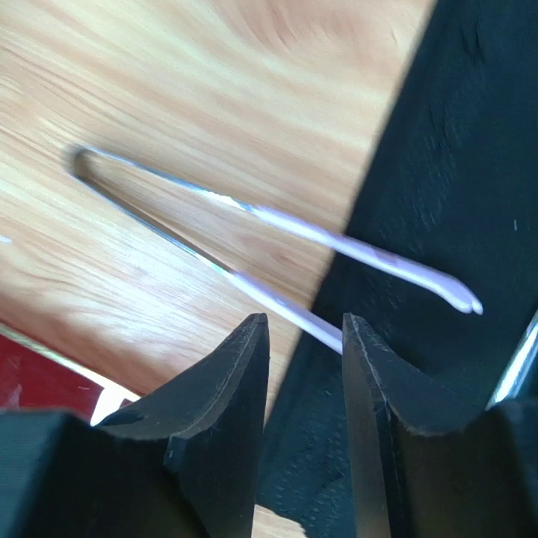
Q1. Which way should the camera pan to bring the tweezers at (435, 281) to the middle of the frame: left or right?
A1. Right

Q2. Which side of the photo is the tweezers at (435, 281) not on, right or left?
A2. Left

